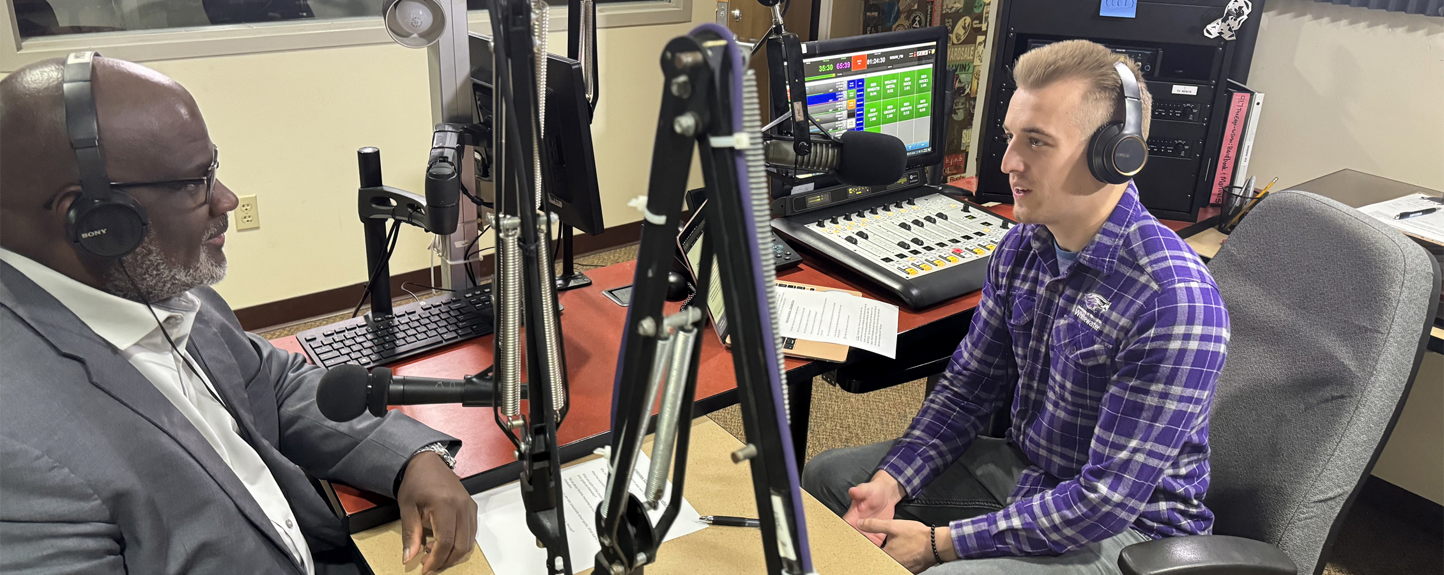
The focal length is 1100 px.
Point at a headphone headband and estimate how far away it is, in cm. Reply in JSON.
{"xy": [97, 198], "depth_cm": 108.6}
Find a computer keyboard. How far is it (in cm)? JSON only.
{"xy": [402, 329], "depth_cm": 166.2}
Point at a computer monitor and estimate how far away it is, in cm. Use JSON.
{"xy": [554, 135], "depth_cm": 163.9}
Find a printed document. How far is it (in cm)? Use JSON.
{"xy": [839, 319], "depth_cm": 175.4}
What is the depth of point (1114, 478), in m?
1.381
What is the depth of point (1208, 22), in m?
2.088
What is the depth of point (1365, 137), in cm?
230.5
